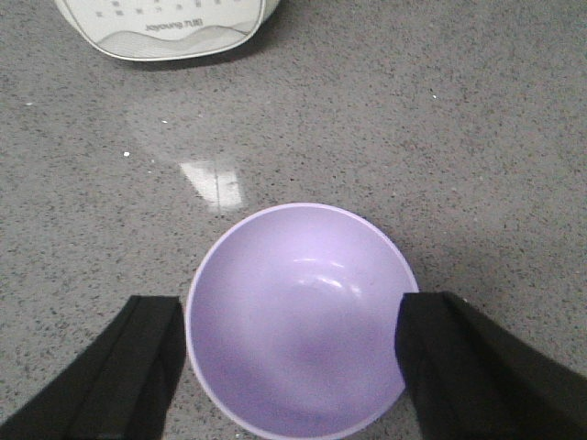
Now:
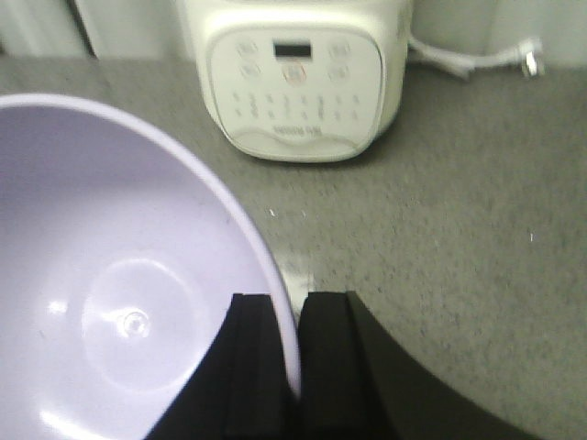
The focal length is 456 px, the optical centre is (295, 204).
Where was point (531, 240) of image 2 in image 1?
[434, 99]
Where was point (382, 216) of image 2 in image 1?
[284, 103]
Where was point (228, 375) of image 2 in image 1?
on the gripper
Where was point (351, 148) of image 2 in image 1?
[241, 34]
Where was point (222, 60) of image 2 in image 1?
out of view
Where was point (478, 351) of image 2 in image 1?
[393, 217]
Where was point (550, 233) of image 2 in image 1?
[452, 88]
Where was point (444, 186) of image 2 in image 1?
[344, 60]
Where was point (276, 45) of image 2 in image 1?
out of view
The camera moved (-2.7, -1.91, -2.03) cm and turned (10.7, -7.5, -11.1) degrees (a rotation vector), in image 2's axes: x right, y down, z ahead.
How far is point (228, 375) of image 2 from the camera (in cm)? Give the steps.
In image 1: it moves with the camera, so can't triangulate
Depth by eye ≈ 7.9 cm
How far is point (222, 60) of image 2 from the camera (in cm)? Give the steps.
In image 1: out of view, so can't triangulate
Depth by eye ≈ 36.9 cm
